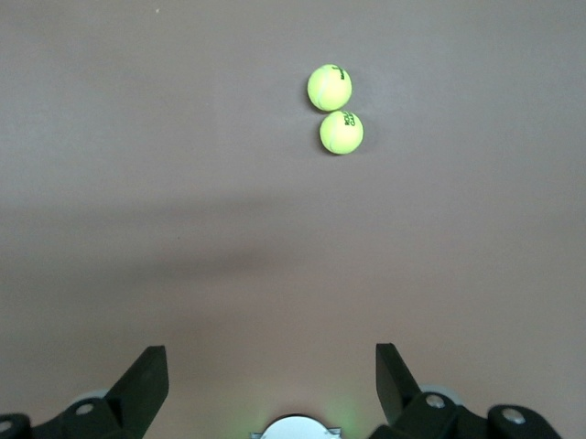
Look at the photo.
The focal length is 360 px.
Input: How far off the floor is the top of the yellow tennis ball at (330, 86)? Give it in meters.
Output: 0.063 metres
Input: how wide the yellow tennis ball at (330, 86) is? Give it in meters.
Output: 0.065 metres
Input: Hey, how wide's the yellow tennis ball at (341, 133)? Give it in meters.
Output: 0.066 metres
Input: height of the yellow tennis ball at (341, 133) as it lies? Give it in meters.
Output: 0.064 metres
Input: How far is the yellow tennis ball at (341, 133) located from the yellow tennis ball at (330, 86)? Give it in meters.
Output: 0.069 metres
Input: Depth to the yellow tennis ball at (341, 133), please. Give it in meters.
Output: 0.535 metres
